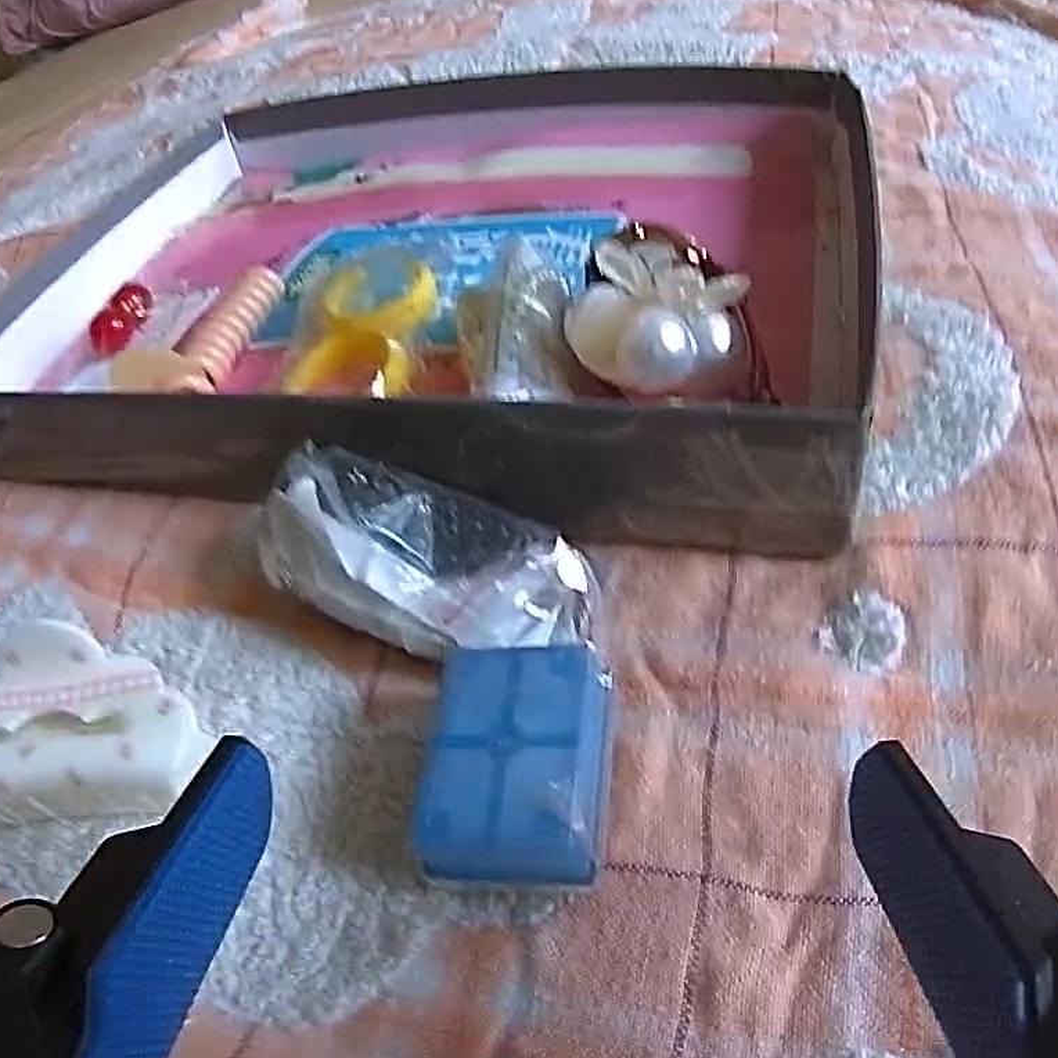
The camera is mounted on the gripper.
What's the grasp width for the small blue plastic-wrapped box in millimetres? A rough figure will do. 32 mm
